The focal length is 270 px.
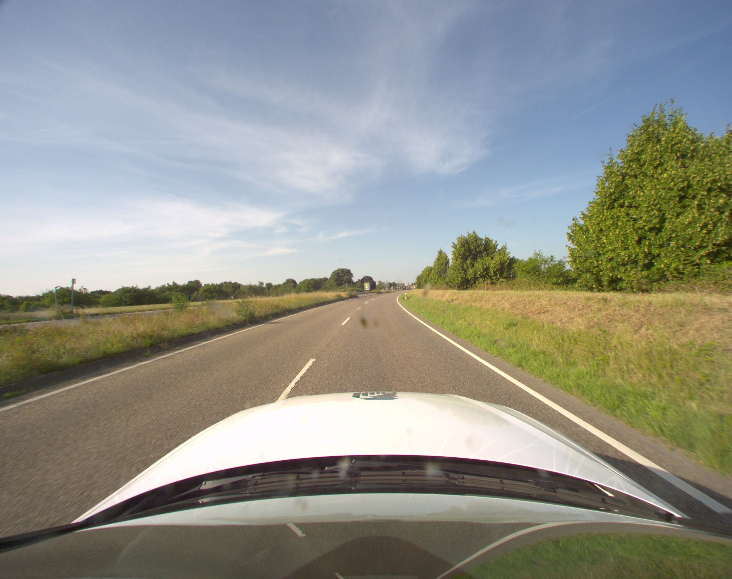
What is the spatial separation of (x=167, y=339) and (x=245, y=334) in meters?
2.37

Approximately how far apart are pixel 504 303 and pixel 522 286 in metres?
5.09

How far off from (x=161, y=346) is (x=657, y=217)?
45.1ft

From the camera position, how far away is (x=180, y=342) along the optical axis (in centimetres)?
784

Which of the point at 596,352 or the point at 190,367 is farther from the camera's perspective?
the point at 190,367

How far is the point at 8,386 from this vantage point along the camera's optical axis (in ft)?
13.5

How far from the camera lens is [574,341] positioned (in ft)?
18.1

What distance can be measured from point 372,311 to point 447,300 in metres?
5.38

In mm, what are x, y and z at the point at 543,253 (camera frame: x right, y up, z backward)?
(20582, 4056, -32773)

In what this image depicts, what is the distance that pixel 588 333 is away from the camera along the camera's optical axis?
5.49 meters

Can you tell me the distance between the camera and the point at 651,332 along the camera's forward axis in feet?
14.6

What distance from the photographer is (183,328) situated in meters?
8.91

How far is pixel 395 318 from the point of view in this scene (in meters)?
14.2

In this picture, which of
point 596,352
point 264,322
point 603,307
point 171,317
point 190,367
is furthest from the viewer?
point 264,322

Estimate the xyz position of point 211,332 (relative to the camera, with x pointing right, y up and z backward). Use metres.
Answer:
(-5.51, -1.51, -9.45)

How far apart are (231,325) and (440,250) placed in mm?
33419

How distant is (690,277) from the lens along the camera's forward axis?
6757mm

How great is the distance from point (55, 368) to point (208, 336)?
153 inches

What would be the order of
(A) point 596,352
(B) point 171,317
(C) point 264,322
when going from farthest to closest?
(C) point 264,322
(B) point 171,317
(A) point 596,352

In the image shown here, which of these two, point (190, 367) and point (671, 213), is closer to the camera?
point (190, 367)

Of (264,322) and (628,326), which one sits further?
(264,322)

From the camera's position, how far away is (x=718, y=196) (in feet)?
25.0

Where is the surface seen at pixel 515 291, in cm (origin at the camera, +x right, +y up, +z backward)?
(652, -17, -1240)
